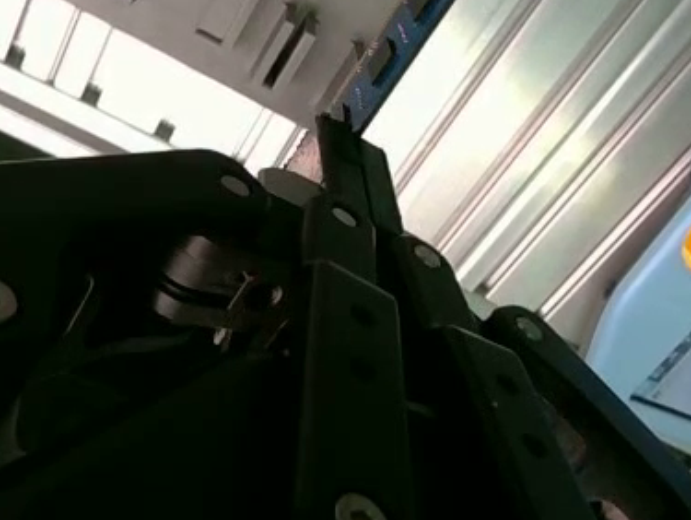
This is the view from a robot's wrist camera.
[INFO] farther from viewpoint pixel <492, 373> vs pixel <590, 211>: pixel <590, 211>
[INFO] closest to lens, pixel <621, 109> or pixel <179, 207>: pixel <179, 207>
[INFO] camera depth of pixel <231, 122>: 36.2 cm
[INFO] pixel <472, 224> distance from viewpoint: 39.9 cm
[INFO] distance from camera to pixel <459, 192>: 38.8 cm
